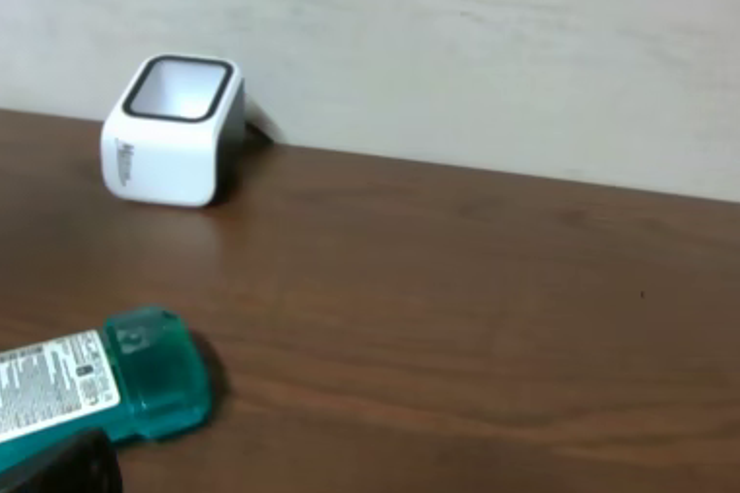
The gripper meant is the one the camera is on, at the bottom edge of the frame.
Q: Would a move to the left bring the gripper in line with the white barcode scanner?
A: yes
Q: find the forward offset of the white barcode scanner from the fingertips along the gripper's axis
I need it in millimetres.
A: 386 mm
